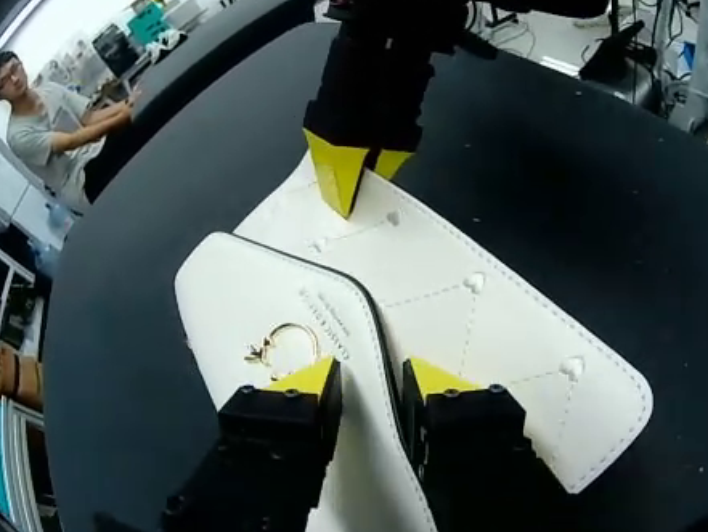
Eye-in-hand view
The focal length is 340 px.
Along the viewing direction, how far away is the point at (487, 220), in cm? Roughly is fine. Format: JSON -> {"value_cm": 18}
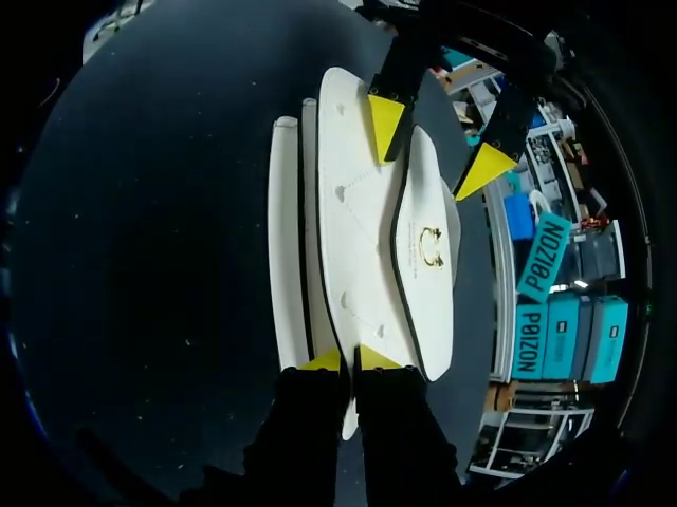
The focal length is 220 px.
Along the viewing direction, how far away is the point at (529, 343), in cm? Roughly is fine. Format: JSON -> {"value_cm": 68}
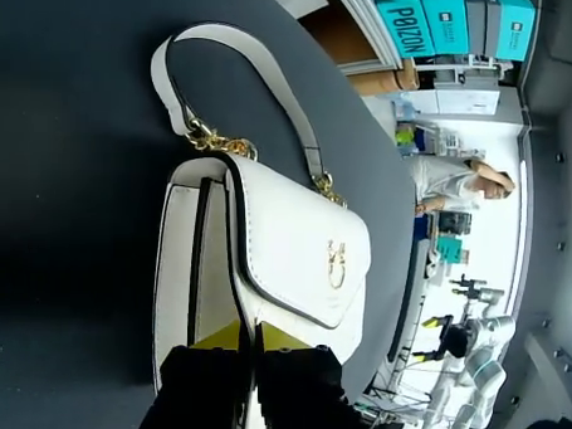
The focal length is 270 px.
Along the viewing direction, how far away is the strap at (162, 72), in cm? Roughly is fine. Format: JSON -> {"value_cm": 11}
